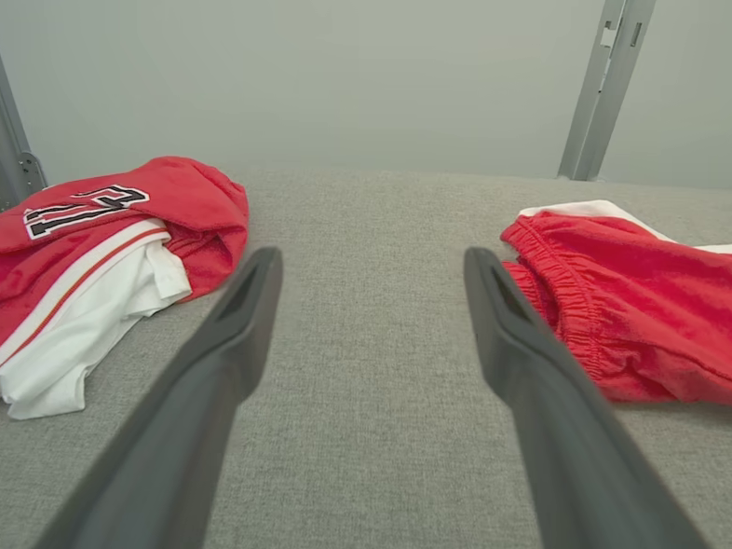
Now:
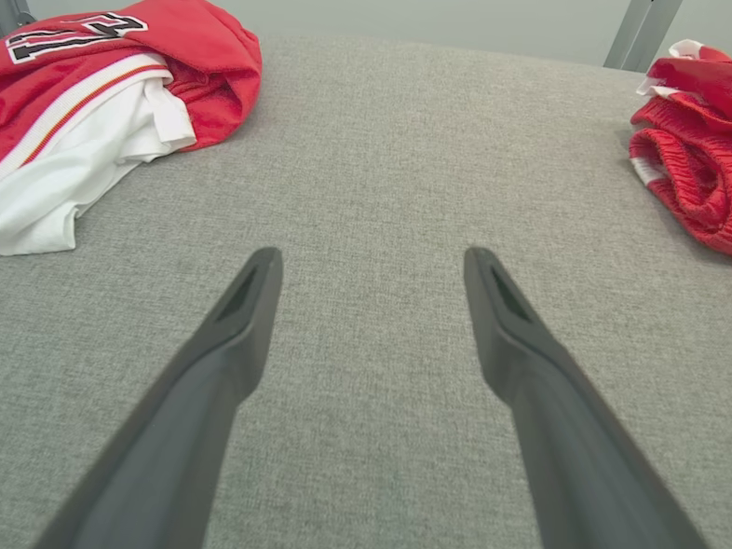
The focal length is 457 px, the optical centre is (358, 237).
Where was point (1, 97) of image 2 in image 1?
[18, 269]
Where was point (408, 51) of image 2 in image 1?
[377, 183]
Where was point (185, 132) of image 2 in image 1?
[182, 287]
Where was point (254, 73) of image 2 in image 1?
[242, 227]
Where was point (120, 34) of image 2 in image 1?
[125, 205]
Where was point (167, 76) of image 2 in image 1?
[165, 237]
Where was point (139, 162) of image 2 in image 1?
[140, 317]
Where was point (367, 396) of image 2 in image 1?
[354, 538]
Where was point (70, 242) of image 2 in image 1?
[80, 403]
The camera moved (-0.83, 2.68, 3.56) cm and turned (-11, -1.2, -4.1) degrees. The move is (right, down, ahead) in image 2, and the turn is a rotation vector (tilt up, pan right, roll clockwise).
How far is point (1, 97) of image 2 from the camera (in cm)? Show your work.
Same point in image 1: (18, 269)
Lens distortion: too large to triangulate
Depth ≈ 23.1 cm
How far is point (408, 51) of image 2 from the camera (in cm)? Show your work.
Same point in image 1: (377, 183)
Lens distortion: small
Without the rotation = (377, 183) rotated by (11, 1.2, 4.1) degrees = (395, 93)
Disparity in y = 93 − 51 = 42 px
Pixels from centre = 93 − 237 = -144 px
Depth = (focal length × move down − pixels from centre × move ahead) ÷ disparity = (457 × 2.68 − (-144) × 3.56) ÷ 42 = (1224.76 − (-512.64)) ÷ 42 = 1737.4 ÷ 42 = 41.4 cm
